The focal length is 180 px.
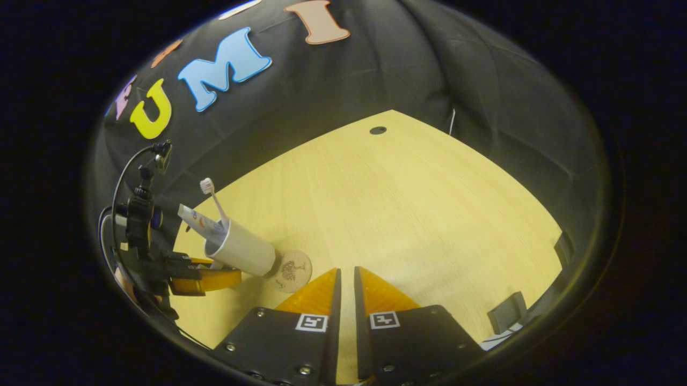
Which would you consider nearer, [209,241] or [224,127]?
[209,241]

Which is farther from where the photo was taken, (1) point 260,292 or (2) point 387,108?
(2) point 387,108

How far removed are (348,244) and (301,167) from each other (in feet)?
1.068

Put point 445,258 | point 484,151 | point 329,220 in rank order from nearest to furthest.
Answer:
point 445,258, point 329,220, point 484,151

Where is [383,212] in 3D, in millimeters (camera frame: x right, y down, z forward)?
(71, 30, 302)

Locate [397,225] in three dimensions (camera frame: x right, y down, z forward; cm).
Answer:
(8.9, 5.4, 27.4)

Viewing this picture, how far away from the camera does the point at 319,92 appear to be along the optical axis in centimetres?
48.6

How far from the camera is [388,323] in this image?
62 mm

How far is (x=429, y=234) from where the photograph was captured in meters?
0.241

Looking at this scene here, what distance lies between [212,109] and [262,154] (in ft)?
1.036

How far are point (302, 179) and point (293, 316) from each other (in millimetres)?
418

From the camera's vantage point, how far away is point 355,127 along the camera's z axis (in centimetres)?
56.8

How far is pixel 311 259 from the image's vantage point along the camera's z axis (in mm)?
282

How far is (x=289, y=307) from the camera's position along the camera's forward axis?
8.0cm

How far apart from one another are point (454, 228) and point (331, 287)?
22.0cm

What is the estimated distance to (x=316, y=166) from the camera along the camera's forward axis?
47.9 centimetres

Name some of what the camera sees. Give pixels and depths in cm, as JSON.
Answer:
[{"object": "cup", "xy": [243, 251], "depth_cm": 20.9}, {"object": "coaster", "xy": [293, 270], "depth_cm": 27.1}, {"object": "light wooden desktop", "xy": [397, 203], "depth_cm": 30.3}]

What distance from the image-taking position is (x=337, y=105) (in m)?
0.538
